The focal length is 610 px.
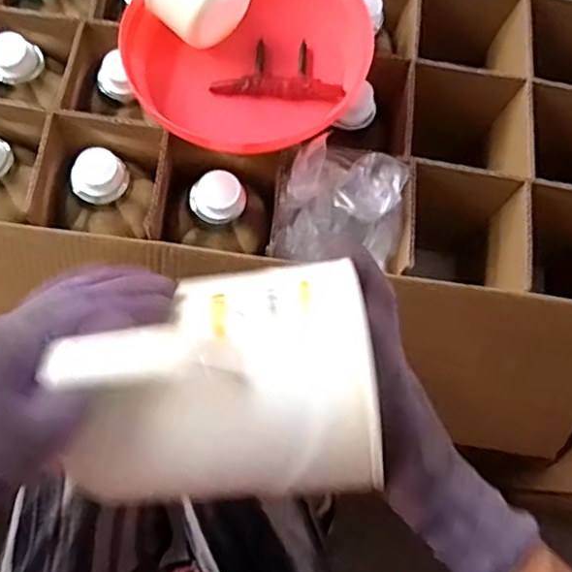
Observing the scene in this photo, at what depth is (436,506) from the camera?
0.334 m

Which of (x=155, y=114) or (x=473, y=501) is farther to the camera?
(x=155, y=114)

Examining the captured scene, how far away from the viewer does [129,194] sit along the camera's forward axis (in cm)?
57.8

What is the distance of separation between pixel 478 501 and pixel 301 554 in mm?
200

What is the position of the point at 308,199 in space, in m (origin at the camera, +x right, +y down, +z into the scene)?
(0.020, -0.081, 0.566)

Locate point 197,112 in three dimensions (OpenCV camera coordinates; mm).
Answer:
(-84, -164, 564)

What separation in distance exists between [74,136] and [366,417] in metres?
0.432

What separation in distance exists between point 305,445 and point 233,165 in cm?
36.8

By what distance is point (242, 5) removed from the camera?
1.841ft

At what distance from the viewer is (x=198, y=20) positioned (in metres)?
0.535

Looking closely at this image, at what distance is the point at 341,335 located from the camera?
1.011ft

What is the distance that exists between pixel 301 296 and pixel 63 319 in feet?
0.405

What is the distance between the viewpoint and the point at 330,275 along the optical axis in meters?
0.343

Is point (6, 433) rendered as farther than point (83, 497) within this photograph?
No

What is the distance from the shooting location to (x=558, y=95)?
0.713 m

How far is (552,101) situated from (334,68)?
28.5 cm

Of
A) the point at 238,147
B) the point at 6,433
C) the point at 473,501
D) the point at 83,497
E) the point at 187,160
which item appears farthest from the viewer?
the point at 187,160

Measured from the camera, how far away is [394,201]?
555 mm

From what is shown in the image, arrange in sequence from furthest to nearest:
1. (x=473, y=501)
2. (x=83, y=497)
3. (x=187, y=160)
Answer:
1. (x=187, y=160)
2. (x=83, y=497)
3. (x=473, y=501)

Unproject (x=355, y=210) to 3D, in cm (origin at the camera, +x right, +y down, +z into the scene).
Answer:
(6.1, -6.9, 55.6)

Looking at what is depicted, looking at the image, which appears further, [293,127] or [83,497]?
[293,127]

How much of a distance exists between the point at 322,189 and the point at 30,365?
0.346 m

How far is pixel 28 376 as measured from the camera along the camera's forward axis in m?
0.287
